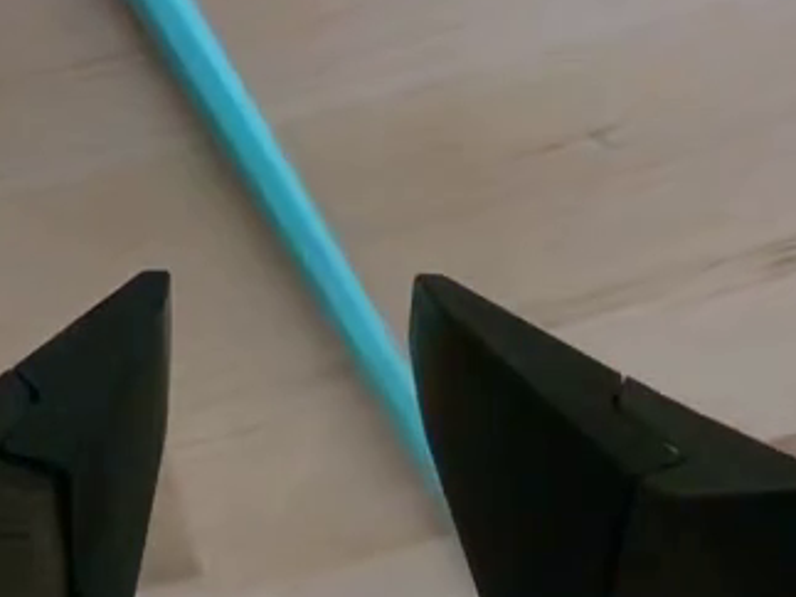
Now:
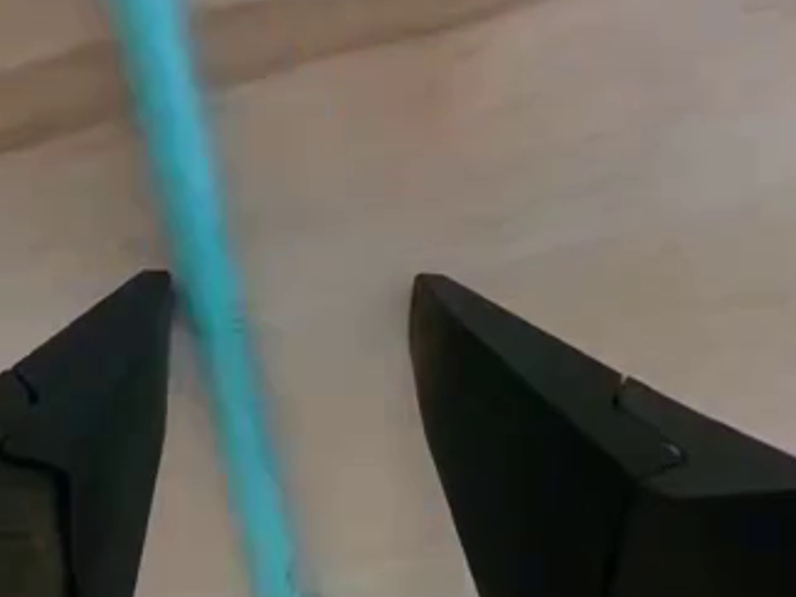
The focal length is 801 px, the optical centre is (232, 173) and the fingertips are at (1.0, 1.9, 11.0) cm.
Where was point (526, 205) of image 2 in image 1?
[334, 57]
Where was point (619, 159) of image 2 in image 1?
[415, 15]
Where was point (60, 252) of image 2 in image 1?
out of view
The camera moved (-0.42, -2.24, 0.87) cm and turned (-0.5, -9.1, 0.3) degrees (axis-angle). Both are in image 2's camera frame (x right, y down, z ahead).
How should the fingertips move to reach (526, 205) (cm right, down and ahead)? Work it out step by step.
Match in image 1: (334, 57)
Lens distortion: small
Corrected for the turn = (334, 57) rotated by (0.5, 9.1, -0.3) degrees = (467, 45)
Shift in y = 45 - 205 = -160 px
Pixels from centre = 45 - 173 = -128 px
Depth = (focal length · move down - pixels from centre · move ahead) / shift = (801 · (-2.24) - (-128) · 0.87) / (-160) = (-1794.24 - (-111.36)) / (-160) = -1682.88 / (-160) = 10.5 cm
Right of the camera = (x - centre x) · depth / focal length = (526 - 232) · 10.5 / 801 = 3.9 cm
Down from the camera = (y - centre y) · depth / focal length = (205 - 173) · 10.5 / 801 = 0.4 cm
Offset = (right, down, depth) - fingertips = (3.9, 0.4, 10.5) - (1.0, 1.9, 11.0) = (2.9, -1.5, -0.5) cm
Between the fingers? maybe
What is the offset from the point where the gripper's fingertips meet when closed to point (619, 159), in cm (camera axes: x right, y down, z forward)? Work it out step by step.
Match in image 1: (415, 15)
Lens distortion: small
Corrected for the turn = (415, 15) rotated by (0.5, 9.1, -0.3) degrees = (555, -2)
Shift in y = -2 - 159 = -161 px
Pixels from centre = -2 - 173 = -175 px
Depth = (focal length · move down - pixels from centre · move ahead) / shift = (801 · (-2.24) - (-175) · 0.87) / (-161) = (-1794.24 - (-152.25)) / (-161) = -1641.99 / (-161) = 10.2 cm
Right of the camera = (x - centre x) · depth / focal length = (619 - 232) · 10.2 / 801 = 4.9 cm
Down from the camera = (y - centre y) · depth / focal length = (159 - 173) · 10.2 / 801 = -0.2 cm
Offset = (right, down, depth) - fingertips = (4.9, -0.2, 10.2) - (1.0, 1.9, 11.0) = (3.9, -2.1, -0.8) cm
Between the fingers? no
